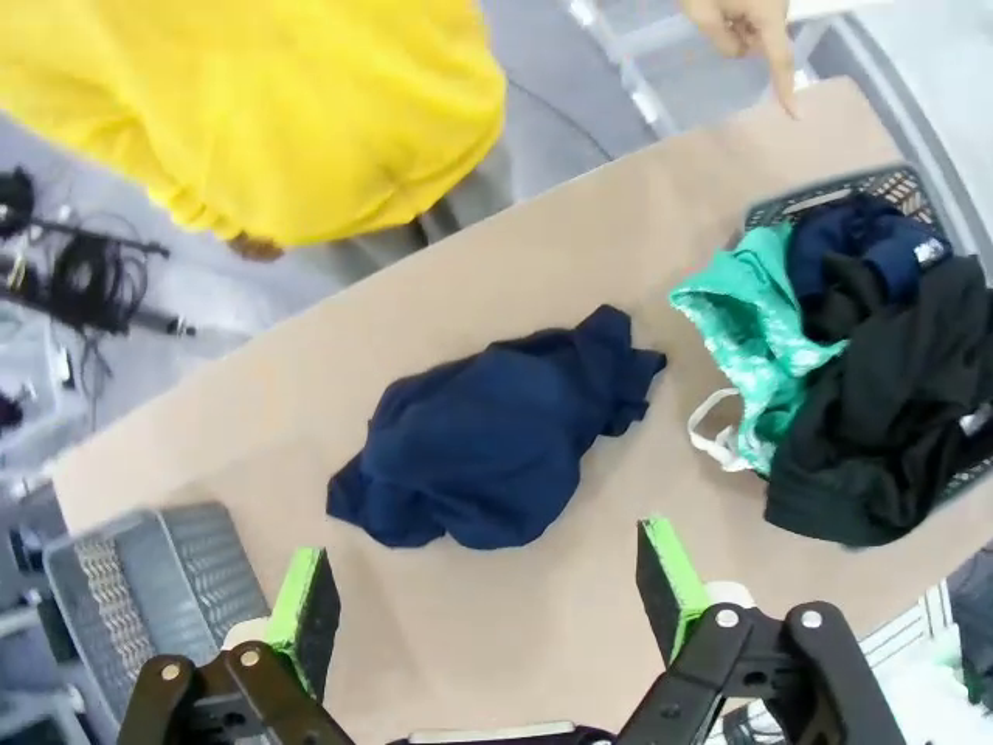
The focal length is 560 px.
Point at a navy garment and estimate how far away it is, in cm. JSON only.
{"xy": [477, 441], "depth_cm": 44.6}
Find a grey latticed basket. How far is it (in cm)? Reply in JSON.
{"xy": [897, 182], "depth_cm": 40.9}
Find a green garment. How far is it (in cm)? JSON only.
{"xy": [742, 345], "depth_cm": 39.5}
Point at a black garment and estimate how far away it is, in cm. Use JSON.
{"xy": [874, 446], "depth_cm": 35.2}
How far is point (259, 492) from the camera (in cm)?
57.1
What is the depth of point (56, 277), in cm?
161.7
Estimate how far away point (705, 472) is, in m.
0.522
